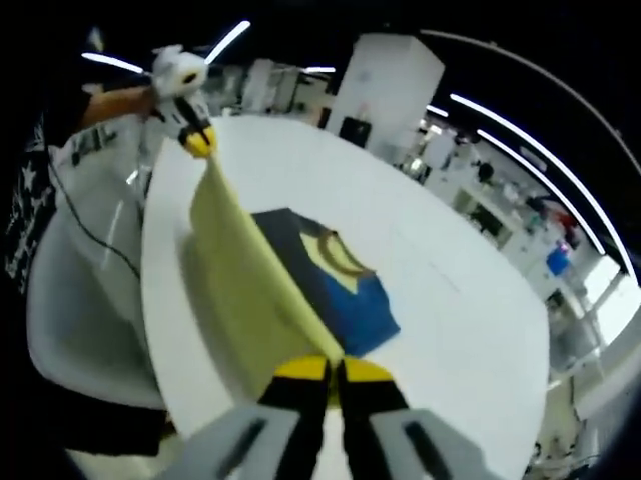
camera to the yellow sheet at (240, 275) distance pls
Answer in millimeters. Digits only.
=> 165
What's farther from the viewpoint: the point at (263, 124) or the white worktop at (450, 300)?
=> point at (263, 124)
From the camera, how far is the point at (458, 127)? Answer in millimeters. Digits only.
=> 4142
